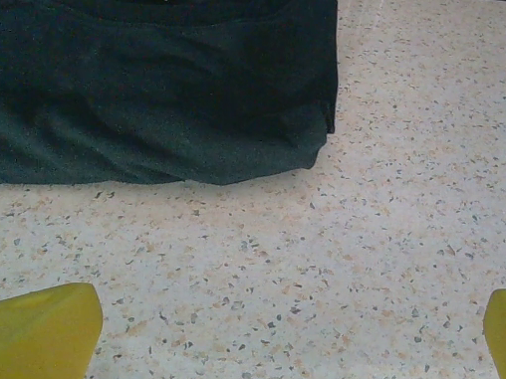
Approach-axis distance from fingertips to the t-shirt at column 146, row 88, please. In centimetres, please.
13 cm

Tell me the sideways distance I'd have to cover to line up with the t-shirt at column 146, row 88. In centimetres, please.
7 cm left

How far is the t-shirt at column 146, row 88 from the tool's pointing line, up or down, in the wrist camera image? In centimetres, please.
2 cm up

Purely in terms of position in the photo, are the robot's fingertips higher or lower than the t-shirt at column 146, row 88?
lower

